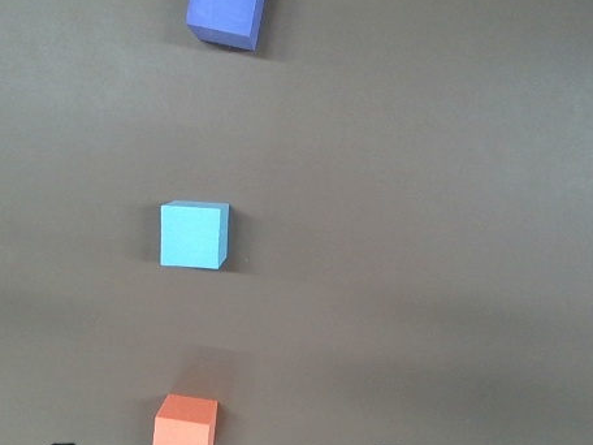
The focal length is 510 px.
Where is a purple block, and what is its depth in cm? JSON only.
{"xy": [228, 1], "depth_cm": 44.9}
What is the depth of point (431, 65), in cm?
50.5
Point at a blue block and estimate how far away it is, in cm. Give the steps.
Position in the image: (193, 236)
Endpoints: (192, 267), (195, 202)
Size in the image = √((195 - 192)² + (267 - 202)²) = 65 px
Real size ≈ 6.4 cm
Depth = focal length · real size / size in the image = 510 · 6.4 / 65 = 50.2 cm
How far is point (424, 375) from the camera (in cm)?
57.8
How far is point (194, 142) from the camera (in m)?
0.536
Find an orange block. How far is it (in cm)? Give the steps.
Position in the image: (185, 435)
Endpoints: (154, 431), (213, 438)
Size in the image = √((213 - 154)² + (438 - 431)²) = 59 px
Real size ≈ 6.6 cm
Depth = focal length · real size / size in the image = 510 · 6.6 / 59 = 57.1 cm
